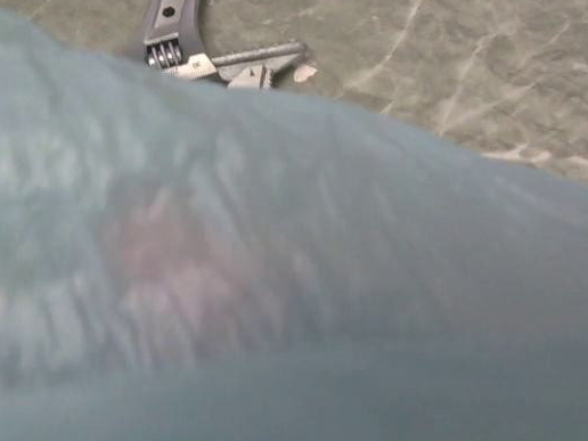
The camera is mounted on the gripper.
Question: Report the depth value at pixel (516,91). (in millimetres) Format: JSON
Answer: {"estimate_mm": 221}

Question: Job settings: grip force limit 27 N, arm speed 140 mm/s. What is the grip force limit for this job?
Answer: The grip force limit is 27 N.

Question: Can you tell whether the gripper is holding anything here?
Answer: No gripper fingers can be made out, so it isn't clear whether anything is being held.

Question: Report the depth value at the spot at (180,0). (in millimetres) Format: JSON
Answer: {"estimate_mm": 231}

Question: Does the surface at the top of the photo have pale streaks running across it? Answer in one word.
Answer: Yes

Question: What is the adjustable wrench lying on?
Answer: The adjustable wrench is lying on a grey-green surface with a marble-like pattern.

